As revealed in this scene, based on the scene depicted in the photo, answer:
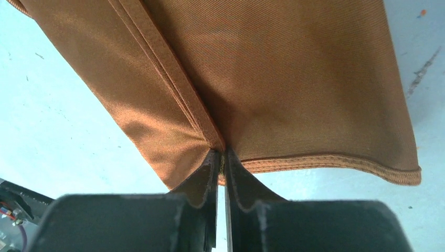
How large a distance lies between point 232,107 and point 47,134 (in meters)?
0.218

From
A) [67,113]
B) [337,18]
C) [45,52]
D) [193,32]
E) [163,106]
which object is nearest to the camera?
[337,18]

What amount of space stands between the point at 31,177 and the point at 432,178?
446mm

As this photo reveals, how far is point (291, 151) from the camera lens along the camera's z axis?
13.1cm

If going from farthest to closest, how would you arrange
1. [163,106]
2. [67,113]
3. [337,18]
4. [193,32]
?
[67,113] → [163,106] → [193,32] → [337,18]

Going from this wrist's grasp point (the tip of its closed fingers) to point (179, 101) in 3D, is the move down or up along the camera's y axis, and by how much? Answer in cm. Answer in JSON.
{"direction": "up", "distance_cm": 3.1}

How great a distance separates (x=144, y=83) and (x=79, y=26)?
0.048 meters

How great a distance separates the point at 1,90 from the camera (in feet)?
0.704

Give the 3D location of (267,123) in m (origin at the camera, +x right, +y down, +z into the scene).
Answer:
(0.024, -0.002, 0.128)

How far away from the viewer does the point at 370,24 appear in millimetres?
86

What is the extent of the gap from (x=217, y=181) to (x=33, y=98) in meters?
0.212

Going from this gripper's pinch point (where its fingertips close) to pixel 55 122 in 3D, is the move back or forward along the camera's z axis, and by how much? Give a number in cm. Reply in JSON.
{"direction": "forward", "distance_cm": 6.6}

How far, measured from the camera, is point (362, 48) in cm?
9.1

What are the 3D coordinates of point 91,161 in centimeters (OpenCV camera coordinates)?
(-14.0, 3.8, 23.6)

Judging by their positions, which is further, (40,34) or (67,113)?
(67,113)

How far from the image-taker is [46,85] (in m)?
0.187

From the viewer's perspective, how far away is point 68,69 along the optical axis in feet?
0.543

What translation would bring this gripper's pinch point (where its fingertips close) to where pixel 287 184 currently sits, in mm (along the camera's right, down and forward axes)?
(45, 24, 7)

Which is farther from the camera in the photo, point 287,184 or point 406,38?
point 287,184

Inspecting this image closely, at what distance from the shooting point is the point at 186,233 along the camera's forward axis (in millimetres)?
37

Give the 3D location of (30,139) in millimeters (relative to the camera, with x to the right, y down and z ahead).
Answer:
(-224, 16, 258)

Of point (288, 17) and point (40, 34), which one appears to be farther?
point (40, 34)

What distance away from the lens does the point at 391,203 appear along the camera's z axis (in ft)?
0.445

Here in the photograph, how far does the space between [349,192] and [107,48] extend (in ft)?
0.565

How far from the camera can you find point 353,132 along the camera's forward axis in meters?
0.112

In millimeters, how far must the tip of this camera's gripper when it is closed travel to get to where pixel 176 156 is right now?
35

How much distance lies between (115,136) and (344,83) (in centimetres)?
17.8
